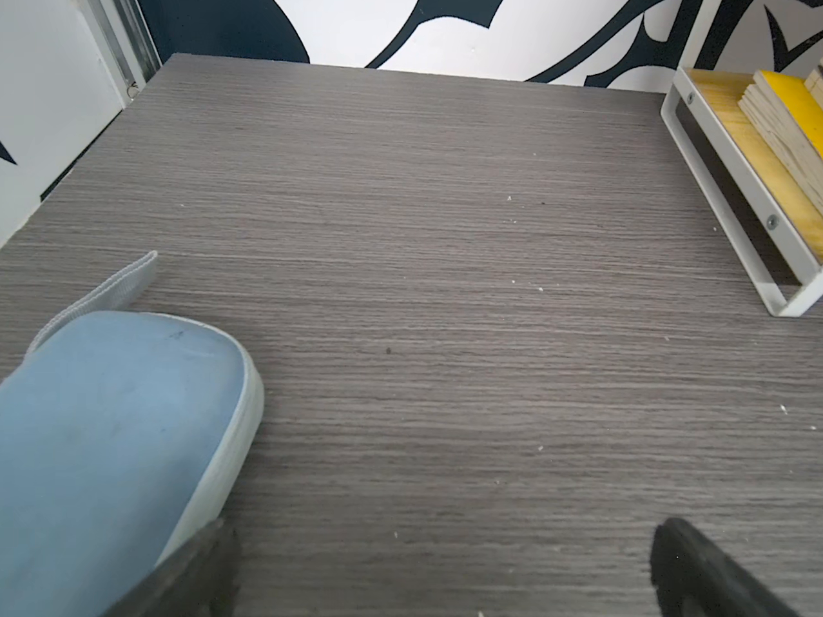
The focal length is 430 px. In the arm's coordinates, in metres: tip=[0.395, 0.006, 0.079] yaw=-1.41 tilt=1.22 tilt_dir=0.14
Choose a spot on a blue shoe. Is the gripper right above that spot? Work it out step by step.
Blue shoe: pixel (28, 465)
Spot straight below the gripper: (427, 612)
Gap right in the image ~ -0.115 m
Gap up in the image ~ 0.026 m
Image right, in the arm's axes = (cos(yaw), sin(yaw)) = (cos(-1.41), sin(-1.41)) = (0.160, -0.987)
Image up, in the arm's axes = (-sin(yaw), cos(yaw)) = (0.987, 0.160)
Move = gap right * image right + gap up * image up = -0.115 * (0.160, -0.987) + 0.026 * (0.987, 0.160) = (0.007, 0.118) m
Target = tip + move = (0.395, 0.006) + (0.007, 0.118) = (0.402, 0.124) m
Distance to move = sqrt(0.007**2 + 0.118**2) = 0.118 m
Lined up (within 0.02 m)? 0.118 >= 0.02, so no
